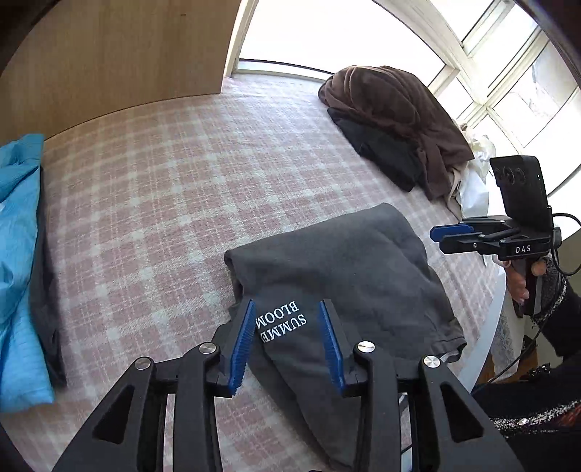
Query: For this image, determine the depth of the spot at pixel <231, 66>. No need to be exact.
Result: 0.32 metres, roughly.
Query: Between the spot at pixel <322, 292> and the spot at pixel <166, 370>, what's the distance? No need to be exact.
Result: That's roughly 0.14 metres.
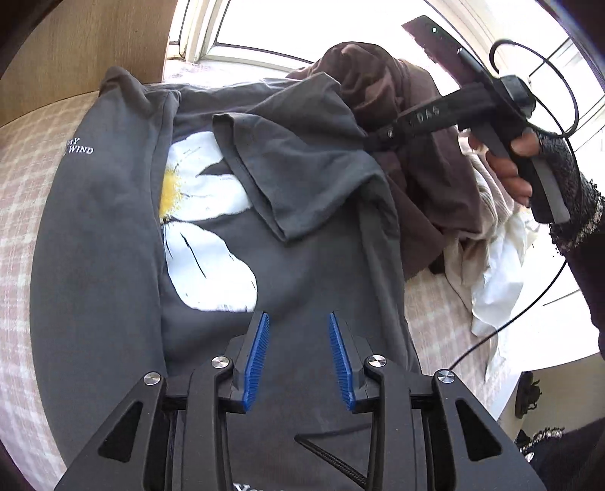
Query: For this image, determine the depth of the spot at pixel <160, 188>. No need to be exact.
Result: 0.16 metres, roughly.
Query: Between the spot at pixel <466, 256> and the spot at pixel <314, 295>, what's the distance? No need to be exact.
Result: That's roughly 0.26 metres.
